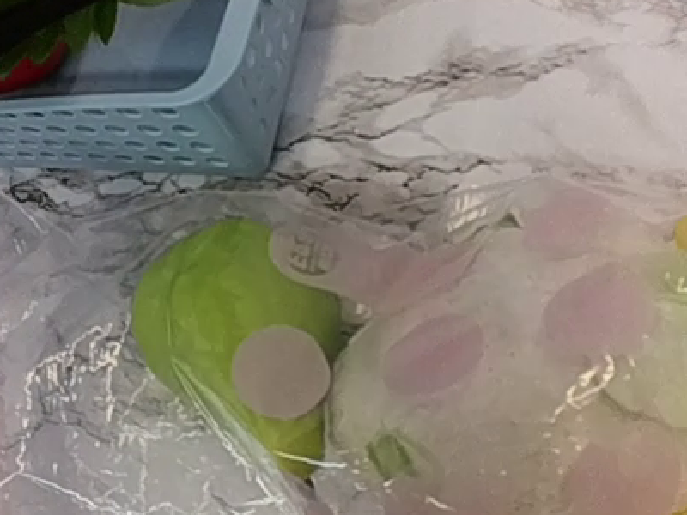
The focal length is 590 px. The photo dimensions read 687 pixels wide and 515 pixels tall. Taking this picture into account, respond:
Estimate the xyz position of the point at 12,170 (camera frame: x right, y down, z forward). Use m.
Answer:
(-0.178, -0.051, 0.285)

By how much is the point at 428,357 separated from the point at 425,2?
19.6cm

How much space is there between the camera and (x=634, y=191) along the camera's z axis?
226 mm

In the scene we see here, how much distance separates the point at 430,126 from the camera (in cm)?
24.9

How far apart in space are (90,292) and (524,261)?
19.3 centimetres

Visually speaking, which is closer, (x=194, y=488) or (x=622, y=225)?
(x=622, y=225)

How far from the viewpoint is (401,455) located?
13.6 centimetres

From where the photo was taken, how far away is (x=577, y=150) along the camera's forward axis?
0.23m

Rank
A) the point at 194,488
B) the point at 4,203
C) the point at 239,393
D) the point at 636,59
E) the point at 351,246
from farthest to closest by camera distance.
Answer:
the point at 4,203 → the point at 636,59 → the point at 194,488 → the point at 351,246 → the point at 239,393

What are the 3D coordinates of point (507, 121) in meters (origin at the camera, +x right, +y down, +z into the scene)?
(0.070, -0.059, 0.244)

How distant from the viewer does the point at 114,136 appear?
0.716ft

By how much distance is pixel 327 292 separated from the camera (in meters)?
0.17

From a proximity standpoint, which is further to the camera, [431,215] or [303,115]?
[303,115]

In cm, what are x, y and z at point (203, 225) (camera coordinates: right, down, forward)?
(-6.1, -1.4, 25.3)

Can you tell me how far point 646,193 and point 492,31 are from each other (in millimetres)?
101

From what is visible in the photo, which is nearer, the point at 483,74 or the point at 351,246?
the point at 351,246

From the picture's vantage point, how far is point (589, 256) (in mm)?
147

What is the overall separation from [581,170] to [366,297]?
0.392 ft

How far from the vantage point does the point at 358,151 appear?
0.25 m

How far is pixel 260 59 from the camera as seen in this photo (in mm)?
218

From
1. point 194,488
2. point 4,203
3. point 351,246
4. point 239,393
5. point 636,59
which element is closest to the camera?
point 239,393

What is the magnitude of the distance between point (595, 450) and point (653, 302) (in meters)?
0.04
